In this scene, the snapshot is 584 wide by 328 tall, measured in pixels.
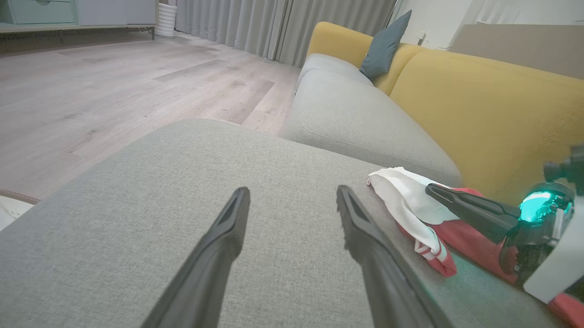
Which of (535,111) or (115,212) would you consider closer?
(115,212)

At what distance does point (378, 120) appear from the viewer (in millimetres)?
759

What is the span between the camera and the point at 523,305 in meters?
0.240

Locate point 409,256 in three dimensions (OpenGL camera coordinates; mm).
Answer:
(138, -97, -259)

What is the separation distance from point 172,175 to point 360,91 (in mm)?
1043

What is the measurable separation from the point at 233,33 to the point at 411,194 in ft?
12.606

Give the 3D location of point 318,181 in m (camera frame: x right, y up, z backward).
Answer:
(0.039, -0.011, -0.341)

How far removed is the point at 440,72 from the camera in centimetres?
103.5

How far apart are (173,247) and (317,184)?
0.662 feet

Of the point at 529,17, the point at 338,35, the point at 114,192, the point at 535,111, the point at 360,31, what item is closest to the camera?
the point at 114,192

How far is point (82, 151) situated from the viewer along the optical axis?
78.7 centimetres

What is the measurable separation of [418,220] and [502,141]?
1.975 feet

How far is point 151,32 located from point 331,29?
2047 mm

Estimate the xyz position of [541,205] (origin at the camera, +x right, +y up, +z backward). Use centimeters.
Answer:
(24.6, -3.1, -20.7)

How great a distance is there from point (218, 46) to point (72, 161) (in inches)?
120.03

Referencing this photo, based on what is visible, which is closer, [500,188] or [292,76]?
[500,188]

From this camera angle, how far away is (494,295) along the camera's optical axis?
0.242 metres

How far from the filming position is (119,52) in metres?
1.800

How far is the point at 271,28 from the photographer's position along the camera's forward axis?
10.496 feet

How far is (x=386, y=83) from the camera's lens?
5.303 feet

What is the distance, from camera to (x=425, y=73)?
1155 mm

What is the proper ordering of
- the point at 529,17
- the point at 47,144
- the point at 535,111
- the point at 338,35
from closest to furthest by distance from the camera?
1. the point at 535,111
2. the point at 47,144
3. the point at 529,17
4. the point at 338,35

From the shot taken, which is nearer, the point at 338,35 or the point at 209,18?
the point at 338,35
